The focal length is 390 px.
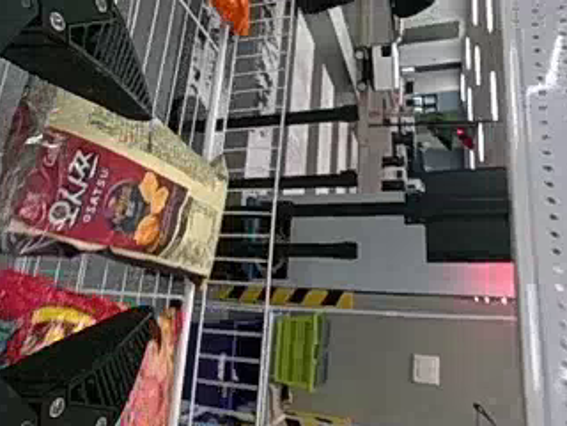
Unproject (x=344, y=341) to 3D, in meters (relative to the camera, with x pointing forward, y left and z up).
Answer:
(2.027, -0.326, -0.682)

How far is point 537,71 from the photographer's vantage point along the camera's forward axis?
390 mm

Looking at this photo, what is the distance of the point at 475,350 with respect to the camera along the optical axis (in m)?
1.777

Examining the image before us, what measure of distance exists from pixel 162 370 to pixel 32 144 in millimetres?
190

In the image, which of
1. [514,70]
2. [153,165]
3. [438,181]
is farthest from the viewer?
[438,181]

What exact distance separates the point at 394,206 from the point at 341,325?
99.2 centimetres

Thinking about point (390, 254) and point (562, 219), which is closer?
point (562, 219)

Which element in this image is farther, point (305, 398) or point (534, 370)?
point (305, 398)

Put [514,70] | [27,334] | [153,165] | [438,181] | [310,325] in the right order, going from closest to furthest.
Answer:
[27,334] < [153,165] < [514,70] < [438,181] < [310,325]

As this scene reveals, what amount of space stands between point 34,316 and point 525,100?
0.461 metres

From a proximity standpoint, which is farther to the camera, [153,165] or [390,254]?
[390,254]

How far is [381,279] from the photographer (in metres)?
2.048

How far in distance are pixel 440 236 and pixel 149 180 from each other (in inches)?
46.86

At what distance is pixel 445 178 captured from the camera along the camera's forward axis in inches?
52.04

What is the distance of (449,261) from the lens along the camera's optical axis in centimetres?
133.9

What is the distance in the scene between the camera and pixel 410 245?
2040 mm

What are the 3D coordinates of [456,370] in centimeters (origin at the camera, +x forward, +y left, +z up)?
(178.5, -82.4, -74.8)

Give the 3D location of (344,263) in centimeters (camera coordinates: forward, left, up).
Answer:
(214.4, -34.4, -28.3)

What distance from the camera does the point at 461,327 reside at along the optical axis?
1.820 metres

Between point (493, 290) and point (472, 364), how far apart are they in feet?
1.221

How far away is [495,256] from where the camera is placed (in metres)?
1.226

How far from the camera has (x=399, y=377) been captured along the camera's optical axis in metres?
1.874

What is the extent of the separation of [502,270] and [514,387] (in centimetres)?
53.6
